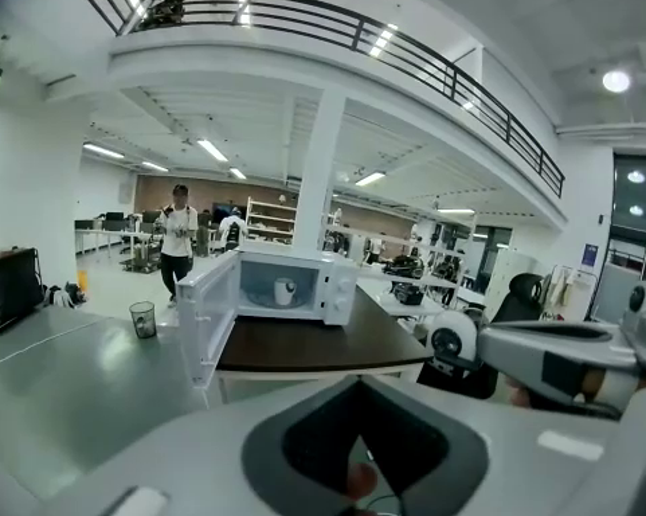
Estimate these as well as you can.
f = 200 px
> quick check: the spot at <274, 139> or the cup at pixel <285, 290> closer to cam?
The cup at pixel <285, 290>
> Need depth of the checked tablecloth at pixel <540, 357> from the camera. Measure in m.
Not in this picture
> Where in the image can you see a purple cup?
No purple cup in this image
